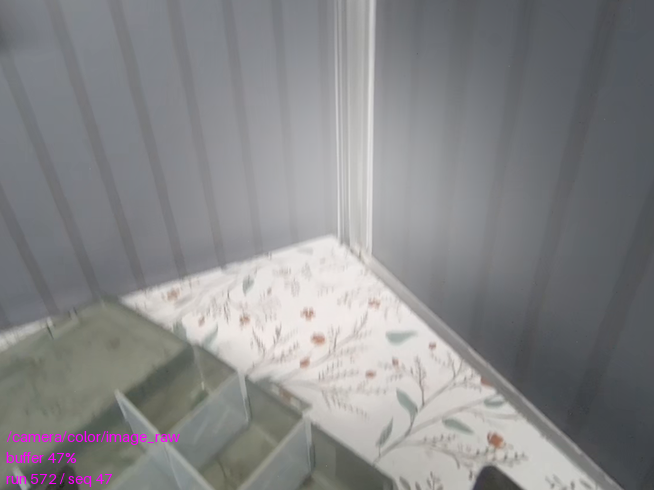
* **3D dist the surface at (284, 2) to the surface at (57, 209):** 34.5 cm
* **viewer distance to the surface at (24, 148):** 39.1 cm
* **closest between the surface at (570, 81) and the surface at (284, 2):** the surface at (570, 81)
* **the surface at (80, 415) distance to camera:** 32.5 cm
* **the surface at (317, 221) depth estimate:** 59.5 cm
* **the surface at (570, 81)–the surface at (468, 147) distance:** 10.2 cm
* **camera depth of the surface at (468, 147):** 37.9 cm
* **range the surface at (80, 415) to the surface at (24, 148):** 27.1 cm
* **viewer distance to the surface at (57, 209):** 42.8 cm
